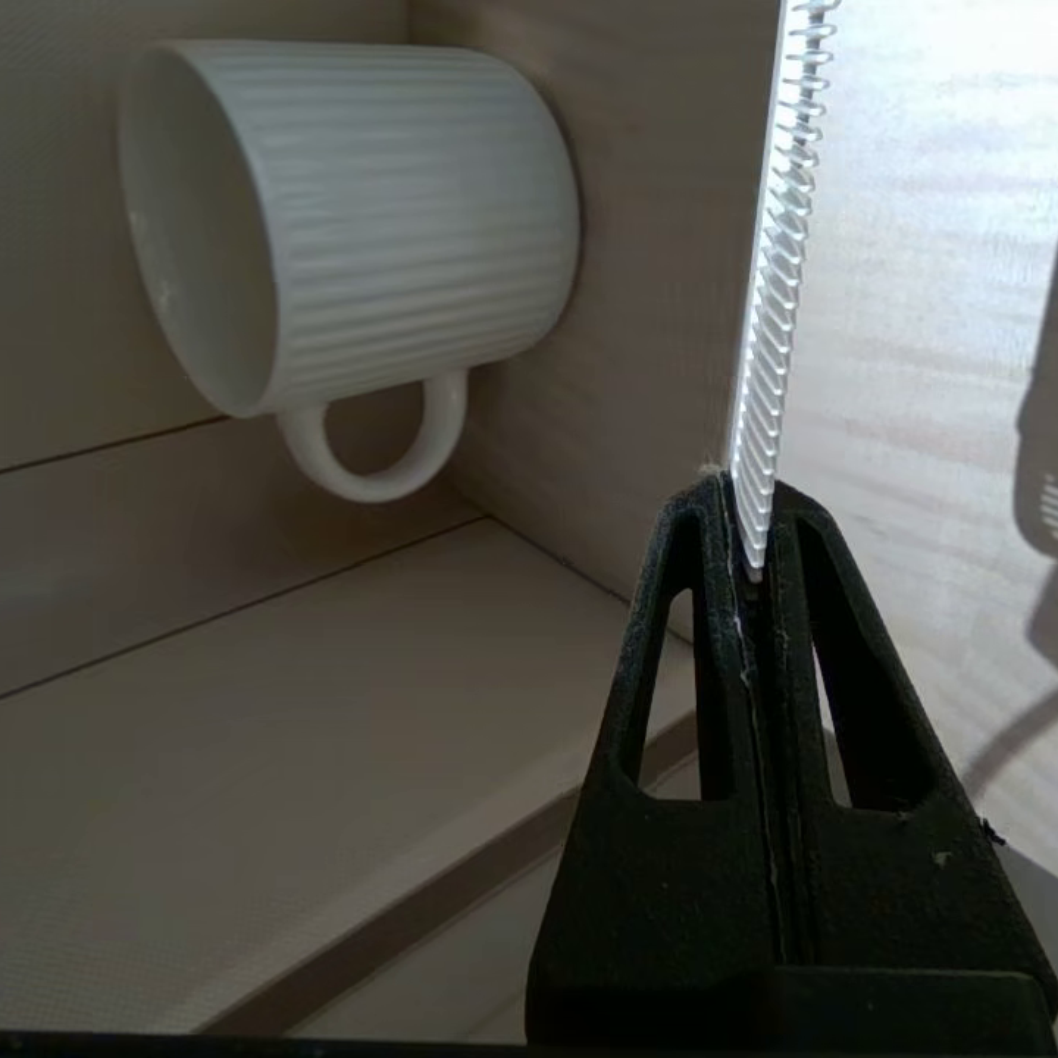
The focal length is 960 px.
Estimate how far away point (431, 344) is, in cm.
26.3
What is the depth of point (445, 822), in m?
0.233
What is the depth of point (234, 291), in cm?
24.9
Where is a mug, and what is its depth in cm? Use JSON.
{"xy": [348, 221], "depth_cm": 22.7}
